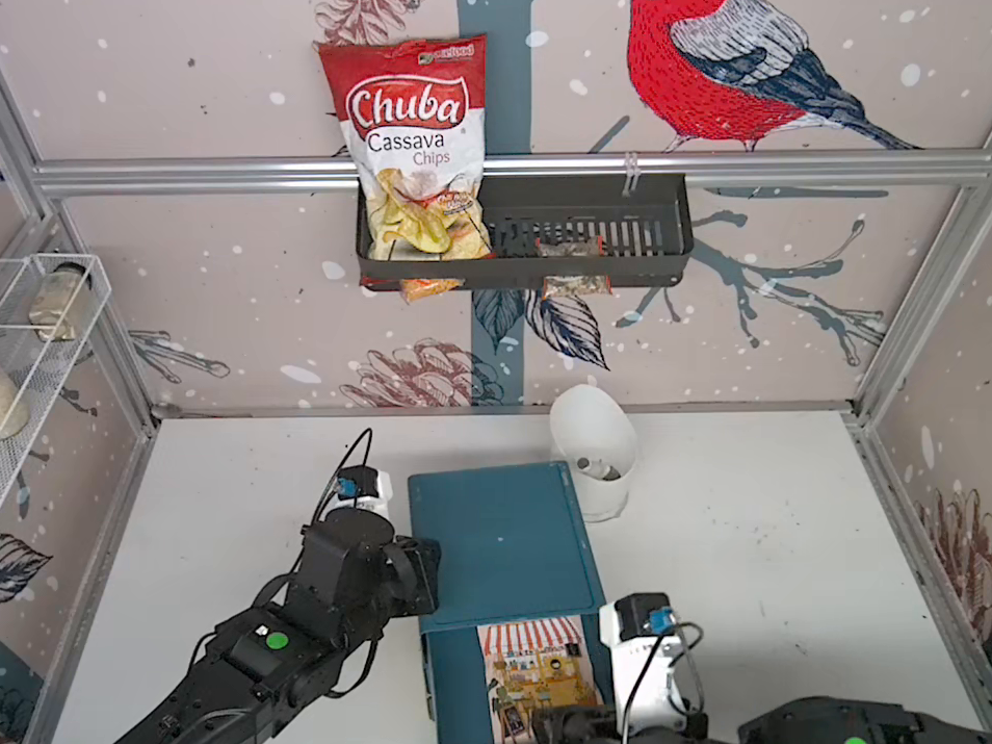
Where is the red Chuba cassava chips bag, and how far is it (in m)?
(414, 107), 0.822 m
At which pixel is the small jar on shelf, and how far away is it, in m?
(53, 315), 0.843 m
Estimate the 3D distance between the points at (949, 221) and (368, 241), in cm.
77.4
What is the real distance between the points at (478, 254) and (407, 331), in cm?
30.6
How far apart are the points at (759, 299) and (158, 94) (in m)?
0.87
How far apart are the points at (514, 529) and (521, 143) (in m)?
0.51
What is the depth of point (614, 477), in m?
1.02
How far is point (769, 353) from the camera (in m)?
1.22
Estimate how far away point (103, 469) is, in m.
1.18
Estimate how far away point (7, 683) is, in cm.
91.4
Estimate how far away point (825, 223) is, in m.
1.05
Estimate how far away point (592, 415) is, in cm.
103.3
